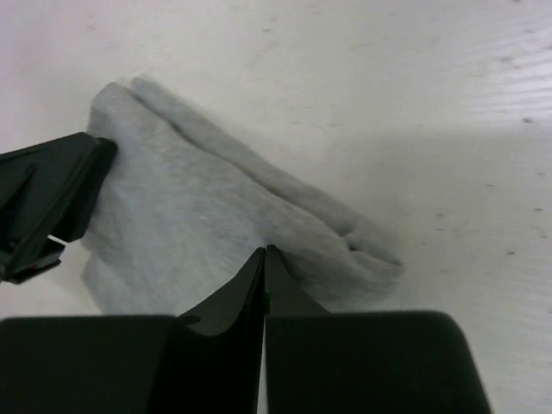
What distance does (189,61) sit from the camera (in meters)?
0.20

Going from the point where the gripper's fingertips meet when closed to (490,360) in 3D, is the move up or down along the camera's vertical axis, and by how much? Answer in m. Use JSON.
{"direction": "down", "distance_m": 0.041}

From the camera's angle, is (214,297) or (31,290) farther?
(31,290)

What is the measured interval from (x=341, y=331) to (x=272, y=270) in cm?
8.1

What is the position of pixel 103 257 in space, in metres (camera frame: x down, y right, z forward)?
(0.038, -0.138, 0.267)

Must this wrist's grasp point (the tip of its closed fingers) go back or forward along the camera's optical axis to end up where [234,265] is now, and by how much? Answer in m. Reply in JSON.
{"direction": "forward", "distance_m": 0.033}

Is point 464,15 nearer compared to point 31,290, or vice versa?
point 464,15

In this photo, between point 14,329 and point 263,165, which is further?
point 263,165

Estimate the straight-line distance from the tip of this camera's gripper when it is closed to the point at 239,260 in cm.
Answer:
3.4

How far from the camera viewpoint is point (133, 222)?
23.0 centimetres

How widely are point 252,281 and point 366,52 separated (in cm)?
10.5

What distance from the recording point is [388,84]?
13.7 cm

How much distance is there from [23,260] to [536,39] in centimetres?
25.1

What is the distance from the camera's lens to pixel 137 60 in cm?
22.8

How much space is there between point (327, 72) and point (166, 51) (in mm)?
115

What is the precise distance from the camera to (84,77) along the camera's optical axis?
0.27m

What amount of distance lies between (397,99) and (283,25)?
2.64 inches

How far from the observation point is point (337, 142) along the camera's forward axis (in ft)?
0.51

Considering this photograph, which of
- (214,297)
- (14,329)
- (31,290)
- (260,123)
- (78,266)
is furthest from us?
(31,290)

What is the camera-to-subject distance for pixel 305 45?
0.15 m

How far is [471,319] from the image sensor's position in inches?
5.29

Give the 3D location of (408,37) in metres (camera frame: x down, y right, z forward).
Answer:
(-0.067, 0.051, 0.130)

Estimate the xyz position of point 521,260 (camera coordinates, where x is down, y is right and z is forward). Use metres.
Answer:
(0.018, 0.088, 0.121)

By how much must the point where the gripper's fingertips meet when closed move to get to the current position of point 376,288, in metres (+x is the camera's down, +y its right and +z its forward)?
(0.015, 0.049, 0.000)

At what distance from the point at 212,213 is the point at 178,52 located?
0.336ft

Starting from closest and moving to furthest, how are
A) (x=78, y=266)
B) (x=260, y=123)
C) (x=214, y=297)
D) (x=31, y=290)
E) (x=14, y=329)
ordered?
(x=14, y=329) → (x=214, y=297) → (x=260, y=123) → (x=78, y=266) → (x=31, y=290)

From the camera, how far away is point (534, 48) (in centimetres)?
10.9
